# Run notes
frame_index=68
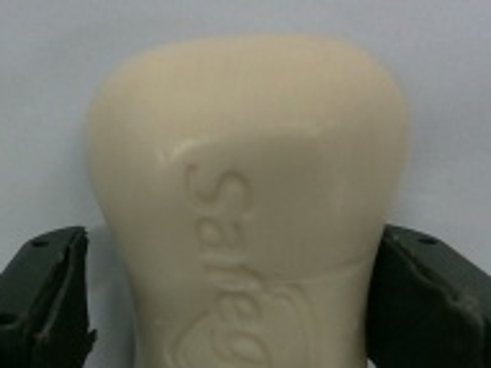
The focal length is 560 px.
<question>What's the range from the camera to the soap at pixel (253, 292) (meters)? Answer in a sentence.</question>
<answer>It's roughly 0.082 m from the lens.</answer>
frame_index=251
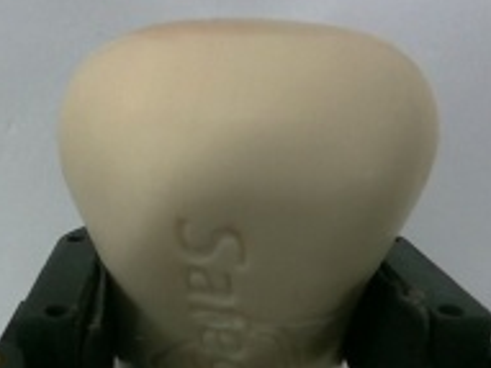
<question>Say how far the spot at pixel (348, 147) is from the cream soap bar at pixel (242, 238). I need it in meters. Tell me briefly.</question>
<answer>0.017 m</answer>
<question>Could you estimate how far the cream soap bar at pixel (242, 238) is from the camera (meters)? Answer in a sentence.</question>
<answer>The depth is 0.074 m.</answer>
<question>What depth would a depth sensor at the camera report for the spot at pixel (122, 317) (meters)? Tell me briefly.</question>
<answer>Approximately 0.086 m.</answer>
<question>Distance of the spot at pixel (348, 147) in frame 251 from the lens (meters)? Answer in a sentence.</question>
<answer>The spot at pixel (348, 147) in frame 251 sits about 0.071 m away.</answer>
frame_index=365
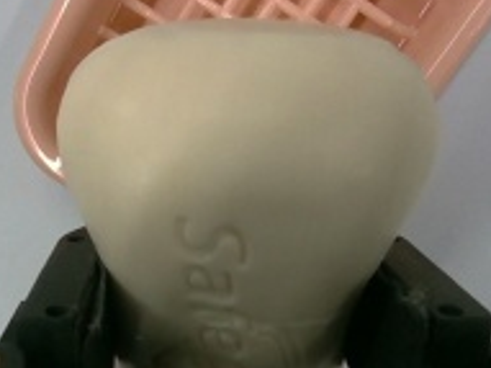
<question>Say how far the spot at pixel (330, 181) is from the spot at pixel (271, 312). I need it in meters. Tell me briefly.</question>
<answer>Estimated: 0.022 m.</answer>
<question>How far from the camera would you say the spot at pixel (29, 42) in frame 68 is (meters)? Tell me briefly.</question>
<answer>0.107 m or so.</answer>
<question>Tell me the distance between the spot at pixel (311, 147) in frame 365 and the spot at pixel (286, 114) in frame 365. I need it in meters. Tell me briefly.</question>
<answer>Estimated: 0.005 m.</answer>
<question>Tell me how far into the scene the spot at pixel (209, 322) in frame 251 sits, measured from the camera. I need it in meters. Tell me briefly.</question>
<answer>Estimated at 0.080 m.</answer>
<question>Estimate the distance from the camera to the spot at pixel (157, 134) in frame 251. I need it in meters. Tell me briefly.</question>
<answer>0.069 m or so.</answer>
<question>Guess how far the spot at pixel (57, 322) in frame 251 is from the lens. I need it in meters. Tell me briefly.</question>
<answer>Approximately 0.070 m.</answer>
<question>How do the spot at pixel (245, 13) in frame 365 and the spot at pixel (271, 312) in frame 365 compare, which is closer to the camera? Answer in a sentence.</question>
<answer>I'd say the spot at pixel (271, 312) in frame 365.</answer>
